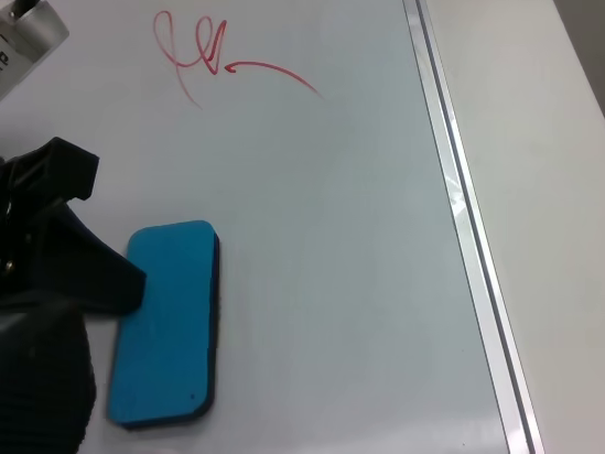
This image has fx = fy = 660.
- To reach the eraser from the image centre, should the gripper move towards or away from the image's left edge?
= towards
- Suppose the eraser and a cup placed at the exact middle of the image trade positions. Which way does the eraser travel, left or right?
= right
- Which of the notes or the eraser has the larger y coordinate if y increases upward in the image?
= the notes
